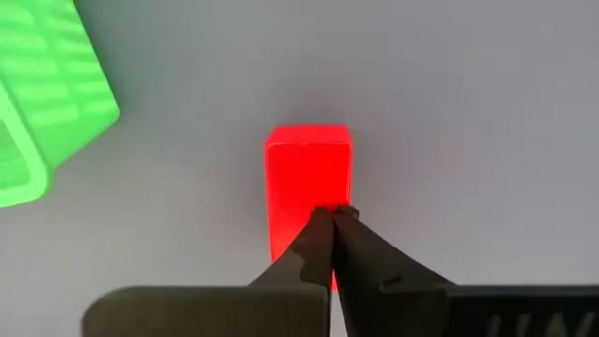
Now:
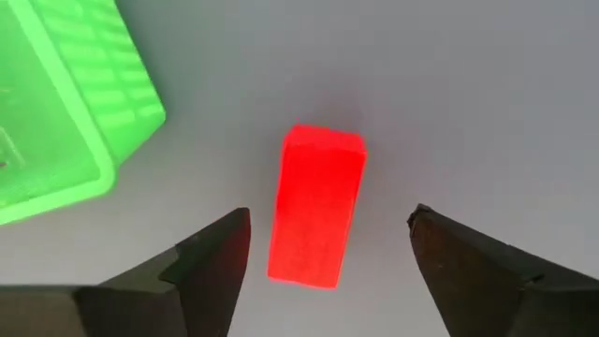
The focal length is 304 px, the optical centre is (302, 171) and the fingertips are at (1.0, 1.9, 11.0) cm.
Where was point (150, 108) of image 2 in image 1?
[99, 105]
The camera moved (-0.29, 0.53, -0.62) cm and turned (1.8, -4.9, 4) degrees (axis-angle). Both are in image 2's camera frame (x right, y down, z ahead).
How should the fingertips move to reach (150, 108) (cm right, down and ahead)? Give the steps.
Match in image 1: (99, 105)
Lens distortion: too large to triangulate
Estimated depth: about 13.2 cm
Right of the camera = (x - centre x) * depth / focal length = (150 - 302) * 13.2 / 304 = -6.6 cm
Down from the camera = (y - centre y) * depth / focal length = (108 - 171) * 13.2 / 304 = -2.7 cm
Offset = (right, down, depth) - fingertips = (-6.6, -2.7, 13.2) - (1.0, 1.9, 11.0) = (-7.6, -4.6, 2.2) cm
Would closing now pinch that exact spot? no
